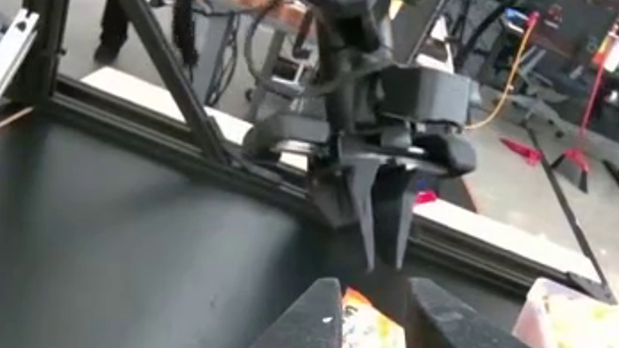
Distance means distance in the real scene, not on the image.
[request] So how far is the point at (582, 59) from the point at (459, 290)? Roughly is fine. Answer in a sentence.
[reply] I'd say 137 inches.
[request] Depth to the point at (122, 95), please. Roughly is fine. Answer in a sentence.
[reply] The point at (122, 95) sits about 29 inches away.
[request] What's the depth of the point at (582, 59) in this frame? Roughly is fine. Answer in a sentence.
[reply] I'd estimate 143 inches.
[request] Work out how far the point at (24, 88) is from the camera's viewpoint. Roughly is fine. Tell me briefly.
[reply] Maybe 25 inches.
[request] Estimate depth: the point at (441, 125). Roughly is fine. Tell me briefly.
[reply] Looks like 16 inches.
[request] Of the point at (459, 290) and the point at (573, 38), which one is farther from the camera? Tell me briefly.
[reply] Farther: the point at (573, 38)
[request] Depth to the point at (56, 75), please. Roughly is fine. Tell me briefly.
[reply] About 26 inches from the camera.
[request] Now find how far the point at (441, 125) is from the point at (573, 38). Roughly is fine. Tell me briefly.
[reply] Close to 143 inches.
